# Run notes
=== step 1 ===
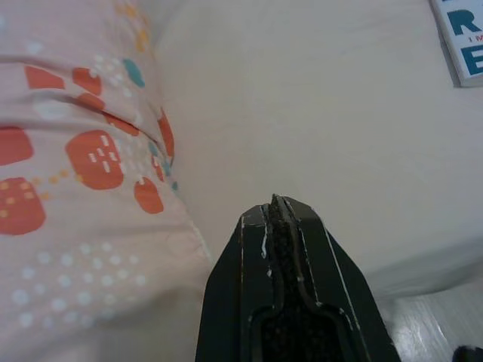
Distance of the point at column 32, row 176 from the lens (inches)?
5.7 in.
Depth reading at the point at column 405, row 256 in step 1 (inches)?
8.1 in.
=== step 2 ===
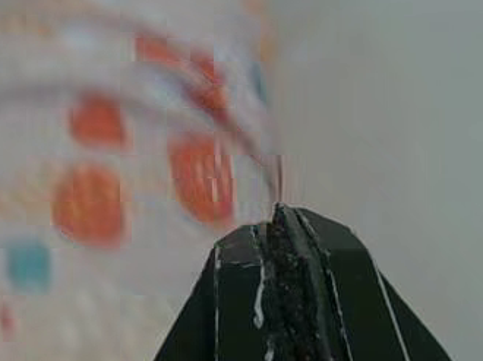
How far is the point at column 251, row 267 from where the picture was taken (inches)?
3.0 in.
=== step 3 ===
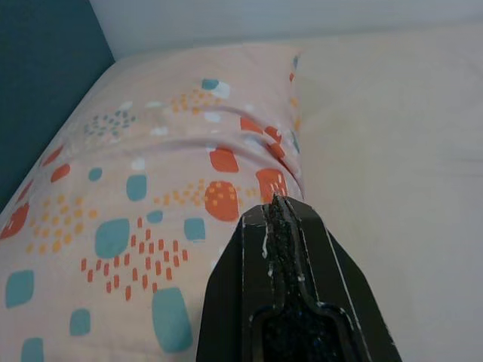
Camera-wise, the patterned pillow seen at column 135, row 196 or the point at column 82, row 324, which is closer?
The point at column 82, row 324.
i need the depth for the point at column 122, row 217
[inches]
7.1 in.
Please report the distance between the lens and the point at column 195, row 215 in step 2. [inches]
7.5 in.
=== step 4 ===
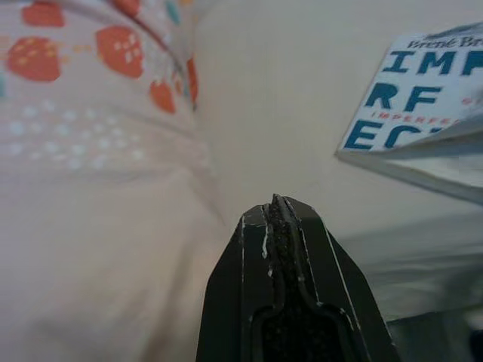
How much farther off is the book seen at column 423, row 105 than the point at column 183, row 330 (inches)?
4.1 in.
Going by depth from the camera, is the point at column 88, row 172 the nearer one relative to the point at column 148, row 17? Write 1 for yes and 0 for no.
1
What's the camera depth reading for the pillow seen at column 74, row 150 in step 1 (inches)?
6.2 in.
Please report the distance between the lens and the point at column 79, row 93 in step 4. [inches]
5.7 in.
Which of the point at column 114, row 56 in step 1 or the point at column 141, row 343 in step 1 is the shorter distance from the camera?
The point at column 141, row 343 in step 1.
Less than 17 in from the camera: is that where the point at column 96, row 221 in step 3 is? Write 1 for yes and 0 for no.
1
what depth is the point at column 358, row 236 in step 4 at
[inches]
7.1 in.
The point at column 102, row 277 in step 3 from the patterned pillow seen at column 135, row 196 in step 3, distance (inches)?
2.0 in.
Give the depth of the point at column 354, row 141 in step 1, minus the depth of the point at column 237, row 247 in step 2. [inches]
6.0 in.
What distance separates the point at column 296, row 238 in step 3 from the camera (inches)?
2.8 in.
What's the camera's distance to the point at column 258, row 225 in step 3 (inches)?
3.1 in.
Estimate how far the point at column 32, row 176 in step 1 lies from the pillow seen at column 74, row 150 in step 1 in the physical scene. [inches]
0.9 in.
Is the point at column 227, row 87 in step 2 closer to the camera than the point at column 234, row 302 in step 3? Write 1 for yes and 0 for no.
0
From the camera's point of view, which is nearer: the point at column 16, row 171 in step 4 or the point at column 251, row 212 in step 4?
The point at column 251, row 212 in step 4.
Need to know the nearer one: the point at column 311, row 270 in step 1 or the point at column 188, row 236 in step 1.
The point at column 311, row 270 in step 1.
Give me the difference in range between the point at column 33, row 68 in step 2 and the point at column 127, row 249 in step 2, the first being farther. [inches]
1.3 in.
